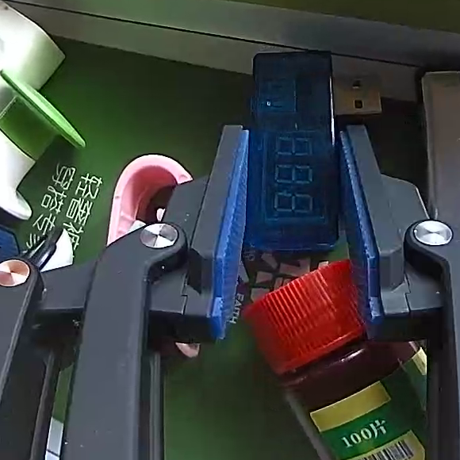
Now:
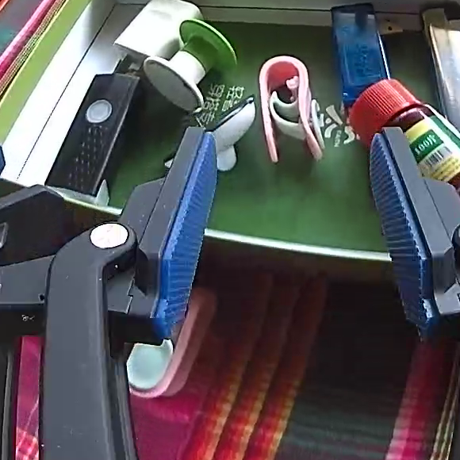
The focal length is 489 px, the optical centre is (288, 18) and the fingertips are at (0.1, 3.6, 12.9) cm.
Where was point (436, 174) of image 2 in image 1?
out of view
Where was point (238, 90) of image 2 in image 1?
[93, 182]
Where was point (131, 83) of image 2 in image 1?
out of view
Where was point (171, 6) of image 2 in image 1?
[9, 27]
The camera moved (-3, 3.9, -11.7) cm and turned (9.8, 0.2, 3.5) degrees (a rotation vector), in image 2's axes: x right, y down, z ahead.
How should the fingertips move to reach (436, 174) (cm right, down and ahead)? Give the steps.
Same point in image 1: out of view, so can't triangulate
Estimated depth ~ 16.0 cm
Right of the camera ~ 5.2 cm
Down from the camera ~ 5.4 cm
From the fingertips = (right, down, depth) - fingertips = (5.2, 5.4, 16.0) - (0.1, 3.6, 12.9) = (5.1, 1.8, 3.1) cm
Would the fingertips close on that exact spot? no
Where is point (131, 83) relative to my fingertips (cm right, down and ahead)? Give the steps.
Same point in image 1: out of view, so can't triangulate
Estimated depth ~ 22.1 cm
Right of the camera ~ -7.4 cm
Down from the camera ~ 3.1 cm
From the fingertips = (right, down, depth) - fingertips = (-7.4, 3.1, 22.1) - (0.1, 3.6, 12.9) = (-7.5, -0.5, 9.2) cm
Would the fingertips close on that exact spot? no
